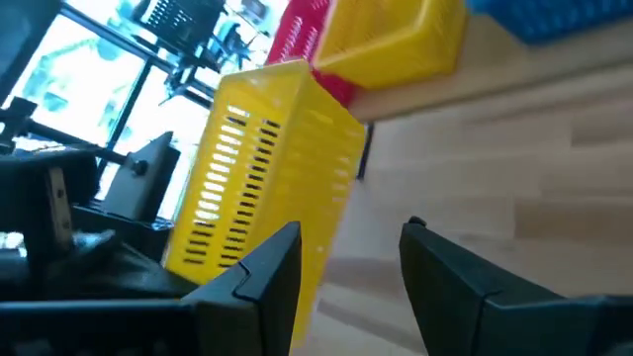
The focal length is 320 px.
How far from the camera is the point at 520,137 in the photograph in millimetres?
349

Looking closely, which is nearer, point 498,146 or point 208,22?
point 498,146

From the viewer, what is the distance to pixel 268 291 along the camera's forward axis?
62 millimetres

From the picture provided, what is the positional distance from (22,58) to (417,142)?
371.9 centimetres

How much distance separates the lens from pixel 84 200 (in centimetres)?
20.2

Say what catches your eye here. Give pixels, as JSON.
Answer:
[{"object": "held basket", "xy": [265, 169]}]

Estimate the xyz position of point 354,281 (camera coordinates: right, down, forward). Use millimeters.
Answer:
(43, 137, 433)

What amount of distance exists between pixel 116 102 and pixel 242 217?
3660 millimetres

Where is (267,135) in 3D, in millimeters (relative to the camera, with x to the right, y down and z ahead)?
(-42, -34, 248)

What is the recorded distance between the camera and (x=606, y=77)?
31.3 centimetres

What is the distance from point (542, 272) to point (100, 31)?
3881 millimetres

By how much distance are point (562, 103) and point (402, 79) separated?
0.633ft

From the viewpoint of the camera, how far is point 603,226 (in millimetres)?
272

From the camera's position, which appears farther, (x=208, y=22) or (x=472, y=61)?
(x=208, y=22)

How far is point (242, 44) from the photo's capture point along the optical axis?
3505 millimetres

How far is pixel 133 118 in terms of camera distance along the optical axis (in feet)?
10.31

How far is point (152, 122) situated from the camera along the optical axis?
319.8 cm

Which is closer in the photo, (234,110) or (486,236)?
(234,110)
